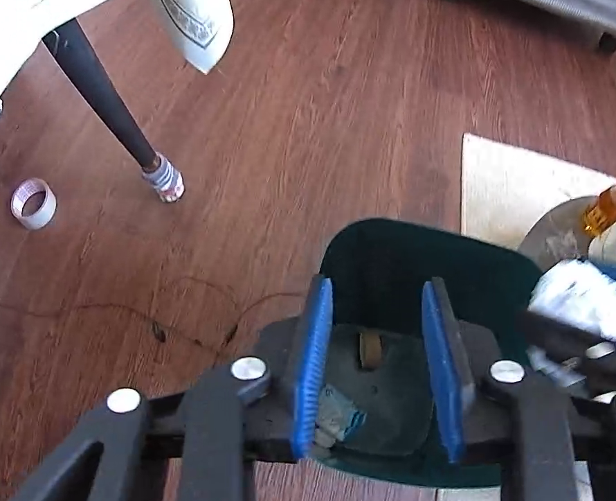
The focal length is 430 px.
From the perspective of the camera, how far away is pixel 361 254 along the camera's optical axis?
0.418 metres

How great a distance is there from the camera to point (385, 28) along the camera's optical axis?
36.19 inches

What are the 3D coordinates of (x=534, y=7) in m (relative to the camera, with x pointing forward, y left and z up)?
(1.048, -0.708, 0.760)

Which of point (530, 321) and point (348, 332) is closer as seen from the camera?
point (530, 321)

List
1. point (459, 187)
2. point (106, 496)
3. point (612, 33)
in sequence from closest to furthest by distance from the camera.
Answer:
point (106, 496) → point (459, 187) → point (612, 33)

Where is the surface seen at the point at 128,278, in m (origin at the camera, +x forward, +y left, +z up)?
(0.627, 0.283, -0.052)

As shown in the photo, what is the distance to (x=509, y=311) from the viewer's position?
404 millimetres

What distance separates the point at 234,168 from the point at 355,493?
547 millimetres

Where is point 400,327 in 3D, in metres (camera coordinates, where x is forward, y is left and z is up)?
(0.592, -0.128, -0.112)

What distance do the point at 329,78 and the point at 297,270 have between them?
42.6 centimetres

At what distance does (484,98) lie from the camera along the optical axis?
0.837 metres

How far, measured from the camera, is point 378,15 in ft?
3.087

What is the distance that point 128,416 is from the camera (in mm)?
74

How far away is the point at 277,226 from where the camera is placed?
0.681 meters

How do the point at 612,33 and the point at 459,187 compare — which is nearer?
the point at 459,187

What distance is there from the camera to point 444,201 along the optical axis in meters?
0.716

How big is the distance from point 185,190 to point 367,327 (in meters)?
0.369

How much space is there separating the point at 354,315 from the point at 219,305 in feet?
0.650

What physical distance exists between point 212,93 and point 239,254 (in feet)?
1.158

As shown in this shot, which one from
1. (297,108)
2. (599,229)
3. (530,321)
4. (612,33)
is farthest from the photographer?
(612,33)

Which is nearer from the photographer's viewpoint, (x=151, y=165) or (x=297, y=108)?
(x=151, y=165)

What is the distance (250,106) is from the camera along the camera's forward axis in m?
0.785

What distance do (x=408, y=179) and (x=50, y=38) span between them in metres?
0.604
